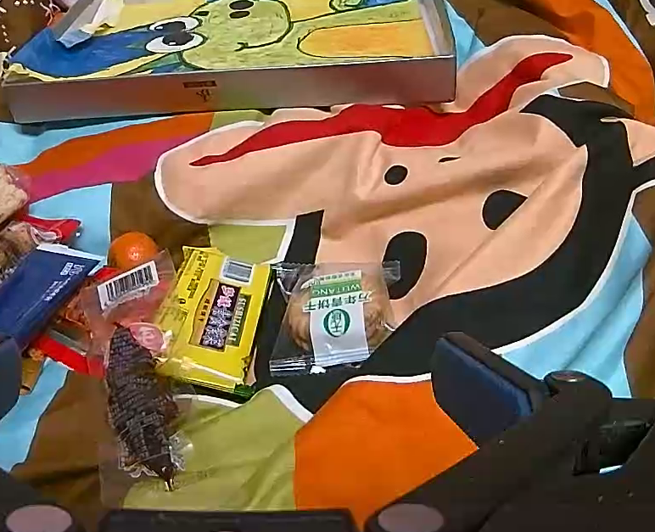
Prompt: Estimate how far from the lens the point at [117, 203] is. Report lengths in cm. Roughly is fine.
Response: 38 centimetres

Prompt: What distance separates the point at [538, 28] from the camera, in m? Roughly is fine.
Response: 0.45 metres

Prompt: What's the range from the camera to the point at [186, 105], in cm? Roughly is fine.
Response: 44 centimetres

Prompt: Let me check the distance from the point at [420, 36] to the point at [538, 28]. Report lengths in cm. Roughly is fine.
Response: 11 centimetres

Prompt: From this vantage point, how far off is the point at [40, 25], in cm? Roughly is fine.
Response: 56 centimetres

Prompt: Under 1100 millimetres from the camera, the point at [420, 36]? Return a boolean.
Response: true

